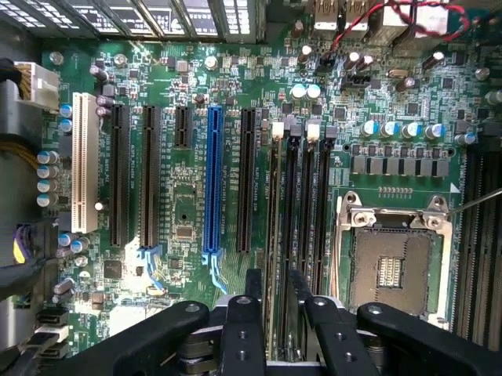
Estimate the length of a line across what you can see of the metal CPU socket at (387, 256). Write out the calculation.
True size ≈ 6.6 cm
Endpoints: (349, 254), (450, 260)
Apparent size = sqrt((450 - 349)^2 + (260 - 254)^2) = 101 px
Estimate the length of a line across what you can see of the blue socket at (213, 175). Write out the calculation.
True size ≈ 9.1 cm
Endpoints: (211, 253), (216, 106)
Apparent size = sqrt((216 - 211)^2 + (253 - 106)^2) = 147 px
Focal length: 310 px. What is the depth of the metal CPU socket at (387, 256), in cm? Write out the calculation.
Distance = focal length * true size / apparent size = 310 * 6.6 / 101 = 20.3 cm
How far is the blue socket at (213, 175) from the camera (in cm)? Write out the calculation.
Distance = focal length * true size / apparent size = 310 * 9.1 / 147 = 19.2 cm
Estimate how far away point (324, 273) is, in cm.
20.0
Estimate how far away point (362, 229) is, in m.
0.196
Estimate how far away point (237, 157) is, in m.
0.197
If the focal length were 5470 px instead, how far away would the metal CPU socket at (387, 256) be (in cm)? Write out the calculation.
Distance = focal length * true size / apparent size = 5470 * 6.6 / 101 = 357.4 cm
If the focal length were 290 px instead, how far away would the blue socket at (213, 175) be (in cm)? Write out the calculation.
Distance = focal length * true size / apparent size = 290 * 9.1 / 147 = 18.0 cm
